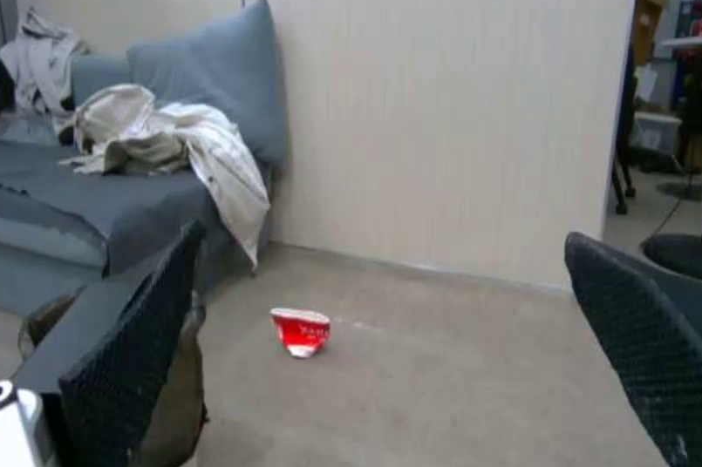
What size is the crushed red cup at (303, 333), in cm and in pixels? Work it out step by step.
Real size ≈ 13.3 cm
Opposite edges: (277, 333), (330, 333)
Apparent size = 330 - 277 = 53 px
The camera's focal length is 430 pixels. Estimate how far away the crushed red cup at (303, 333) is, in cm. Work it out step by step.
Distance = focal length * real size / apparent size = 430 * 13.3 / 53 = 107.9 cm
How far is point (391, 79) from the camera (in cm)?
146.2
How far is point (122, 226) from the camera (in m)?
1.010
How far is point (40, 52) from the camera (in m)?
1.773
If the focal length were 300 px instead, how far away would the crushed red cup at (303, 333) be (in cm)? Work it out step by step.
Distance = focal length * real size / apparent size = 300 * 13.3 / 53 = 75.3 cm
